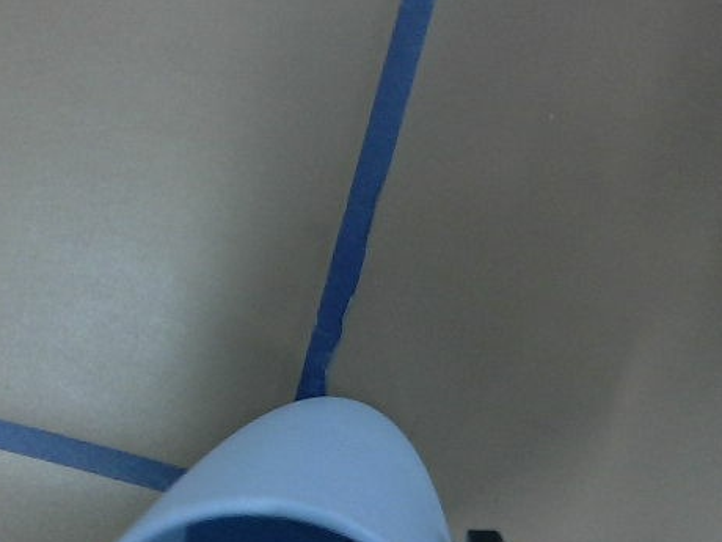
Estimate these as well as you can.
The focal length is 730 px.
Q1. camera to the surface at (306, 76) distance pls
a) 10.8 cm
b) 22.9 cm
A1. b

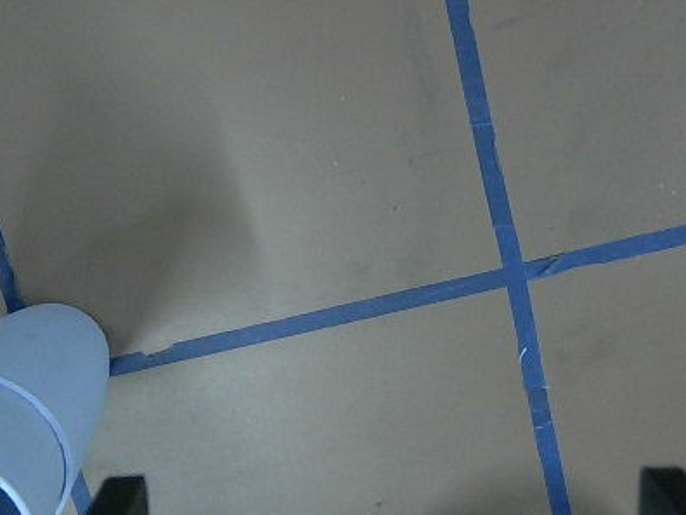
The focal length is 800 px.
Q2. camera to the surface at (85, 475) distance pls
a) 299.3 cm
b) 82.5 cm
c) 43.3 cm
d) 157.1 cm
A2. c

